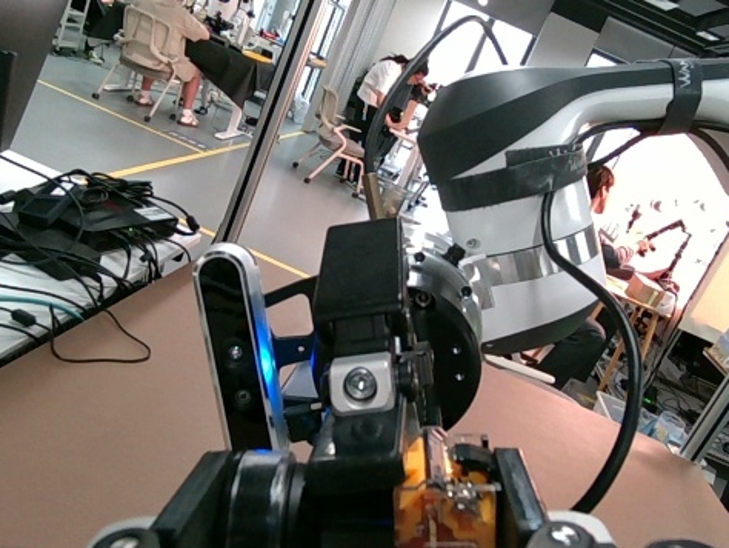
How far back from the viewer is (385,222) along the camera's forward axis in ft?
0.767

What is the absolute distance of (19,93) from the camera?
1090 mm

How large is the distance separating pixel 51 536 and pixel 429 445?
589 millimetres

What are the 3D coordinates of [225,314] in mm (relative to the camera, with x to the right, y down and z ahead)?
(-53, 15, 233)

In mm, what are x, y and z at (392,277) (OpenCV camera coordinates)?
(10, 1, 195)

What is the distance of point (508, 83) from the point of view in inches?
15.83

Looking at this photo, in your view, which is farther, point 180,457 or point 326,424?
point 180,457

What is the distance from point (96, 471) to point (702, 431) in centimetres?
138.4

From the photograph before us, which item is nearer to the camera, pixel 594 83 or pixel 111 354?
pixel 594 83

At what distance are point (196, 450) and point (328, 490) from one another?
0.700 metres

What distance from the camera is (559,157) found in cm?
39.4

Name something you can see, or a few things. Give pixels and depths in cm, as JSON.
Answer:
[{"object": "switch", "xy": [443, 534], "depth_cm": 14.0}]

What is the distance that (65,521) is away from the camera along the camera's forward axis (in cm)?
62.4

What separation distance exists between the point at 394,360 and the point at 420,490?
39 millimetres

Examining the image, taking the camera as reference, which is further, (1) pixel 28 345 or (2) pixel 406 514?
(1) pixel 28 345

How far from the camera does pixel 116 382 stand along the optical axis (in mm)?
851

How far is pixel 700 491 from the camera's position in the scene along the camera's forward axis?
1256mm

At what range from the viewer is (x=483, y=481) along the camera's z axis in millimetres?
147
